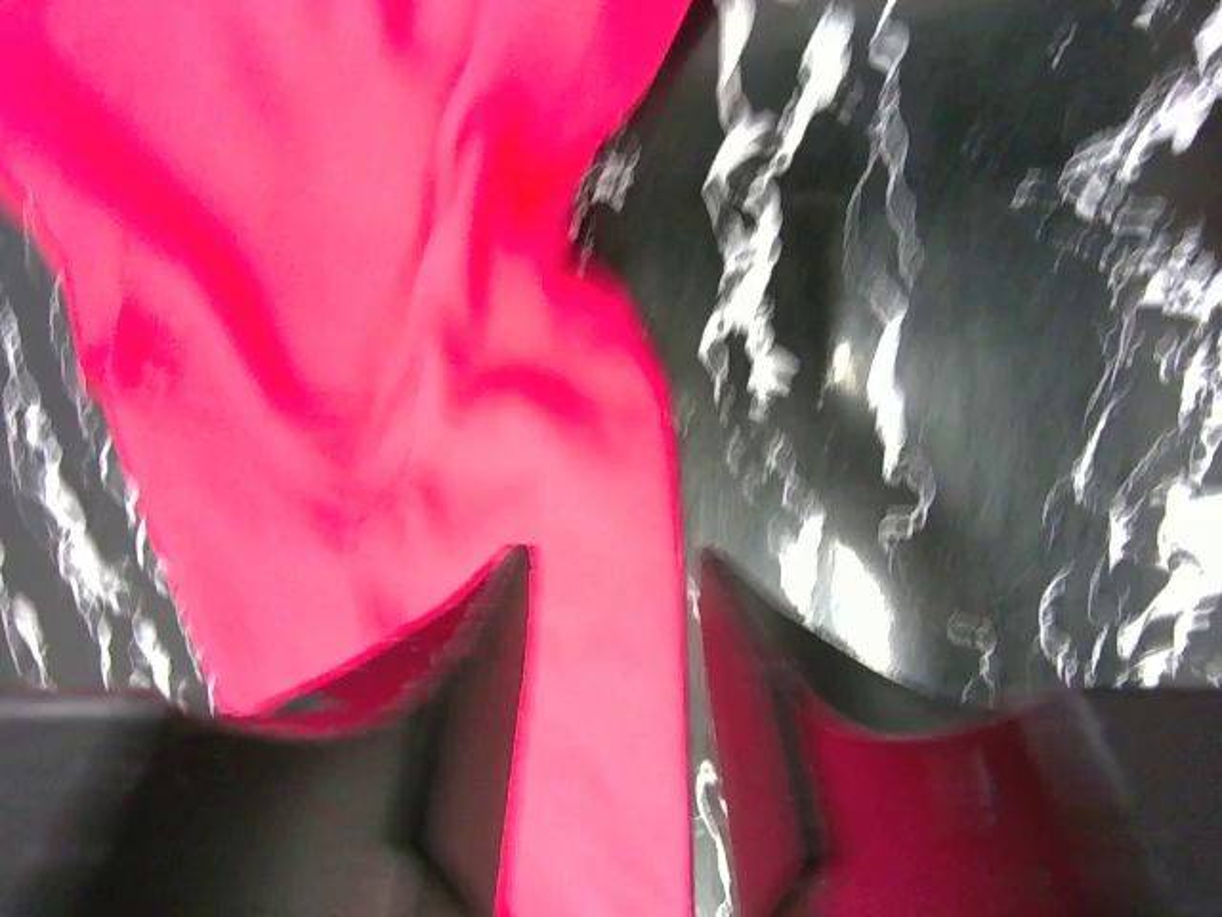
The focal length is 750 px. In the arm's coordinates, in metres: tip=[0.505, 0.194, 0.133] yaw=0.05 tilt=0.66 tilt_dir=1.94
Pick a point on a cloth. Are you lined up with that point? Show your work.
Cloth: pixel (363, 383)
Spot straight below the gripper: (693, 439)
Error right in the image ≈ -0.119 m
Error up in the image ≈ 0.019 m
Image right, in the arm's axes = (cos(yaw), sin(yaw)) = (cos(0.05), sin(0.05)) = (0.999, 0.050)
Image up, in the arm's axes = (-sin(yaw), cos(yaw)) = (-0.050, 0.999)
Move = error right × image right + error up × image up = -0.119 × (0.999, 0.050) + 0.019 × (-0.050, 0.999) = (-0.120, 0.013) m
Target = tip + move = (0.505, 0.194) + (-0.120, 0.013) = (0.385, 0.207) m
Distance to move = √((-0.120)² + 0.013²) = 0.121 m
Lined up (within 0.02 m)? 0.121 ≥ 0.02, so no
